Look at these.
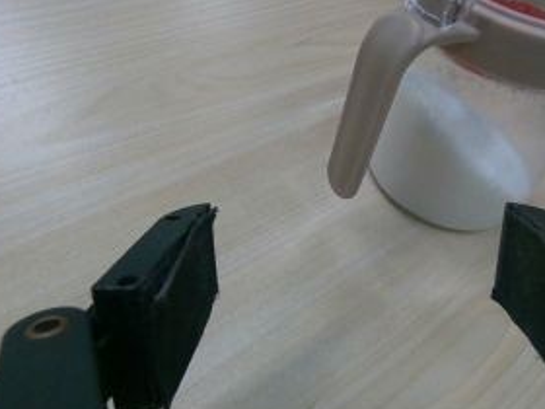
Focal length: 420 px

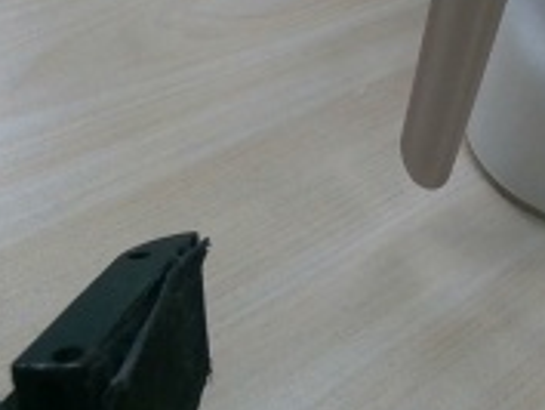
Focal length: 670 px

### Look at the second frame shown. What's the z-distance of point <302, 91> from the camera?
Roughly 0.222 m.

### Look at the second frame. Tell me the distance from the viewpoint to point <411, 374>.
Roughly 0.152 m.

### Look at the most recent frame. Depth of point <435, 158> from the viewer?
Roughly 0.153 m.

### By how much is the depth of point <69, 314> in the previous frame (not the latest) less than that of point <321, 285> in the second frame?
0.099 m.

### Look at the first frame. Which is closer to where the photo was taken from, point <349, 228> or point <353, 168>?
Point <353, 168>.

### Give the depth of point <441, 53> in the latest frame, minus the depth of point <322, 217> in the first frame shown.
-0.048 m.

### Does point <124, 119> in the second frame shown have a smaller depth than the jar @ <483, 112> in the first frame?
No.

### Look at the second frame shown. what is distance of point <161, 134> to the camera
Roughly 0.209 m.

